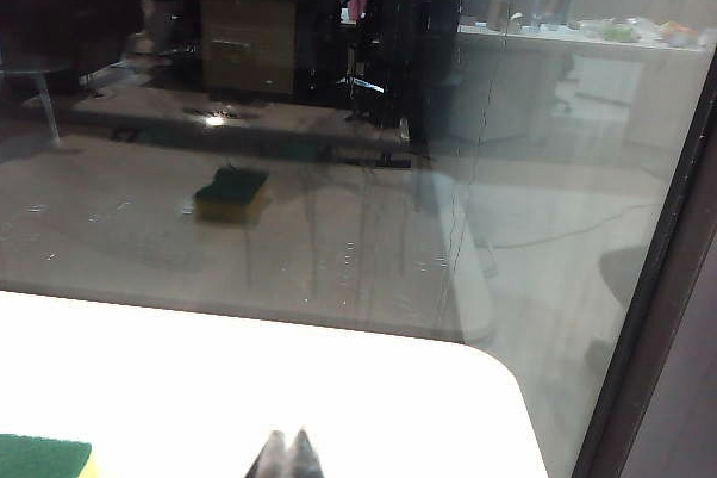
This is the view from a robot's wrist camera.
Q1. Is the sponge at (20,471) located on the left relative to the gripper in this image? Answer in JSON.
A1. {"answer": true}

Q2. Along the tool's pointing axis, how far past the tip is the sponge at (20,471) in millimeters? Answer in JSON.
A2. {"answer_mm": 113}

